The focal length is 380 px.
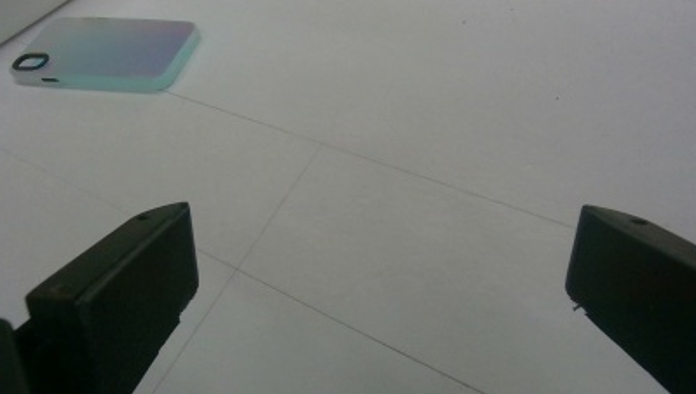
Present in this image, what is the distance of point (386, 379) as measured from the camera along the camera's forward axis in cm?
16.4

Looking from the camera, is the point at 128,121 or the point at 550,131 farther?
the point at 128,121

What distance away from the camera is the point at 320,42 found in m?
0.295

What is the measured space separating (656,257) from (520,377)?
111 millimetres

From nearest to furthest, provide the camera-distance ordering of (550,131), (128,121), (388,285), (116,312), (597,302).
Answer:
(116,312), (597,302), (388,285), (550,131), (128,121)

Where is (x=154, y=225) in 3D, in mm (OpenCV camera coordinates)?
(-40, 6, 78)

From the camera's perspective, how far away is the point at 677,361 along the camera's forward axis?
69 mm

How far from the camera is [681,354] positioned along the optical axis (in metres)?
0.069

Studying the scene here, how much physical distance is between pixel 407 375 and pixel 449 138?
13.6cm

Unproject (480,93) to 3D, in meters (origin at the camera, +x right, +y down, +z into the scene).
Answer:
(0.087, -0.068, 0.248)

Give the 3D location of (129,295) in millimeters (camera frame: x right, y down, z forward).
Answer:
(-39, 18, 67)

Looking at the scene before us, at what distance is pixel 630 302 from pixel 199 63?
308 mm

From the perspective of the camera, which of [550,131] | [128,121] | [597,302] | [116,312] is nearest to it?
[116,312]

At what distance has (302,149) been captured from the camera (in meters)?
0.238

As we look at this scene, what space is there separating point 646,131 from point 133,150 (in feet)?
1.045

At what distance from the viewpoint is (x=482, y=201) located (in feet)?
0.675

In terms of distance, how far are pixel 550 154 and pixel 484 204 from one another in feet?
0.174

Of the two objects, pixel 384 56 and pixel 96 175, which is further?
pixel 384 56

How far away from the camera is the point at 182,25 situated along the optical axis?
1.021ft

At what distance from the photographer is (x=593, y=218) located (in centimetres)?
8.5

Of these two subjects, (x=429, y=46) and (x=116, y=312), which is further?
(x=429, y=46)

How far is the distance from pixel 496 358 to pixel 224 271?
138 mm

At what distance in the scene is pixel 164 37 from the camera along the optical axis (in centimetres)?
30.4
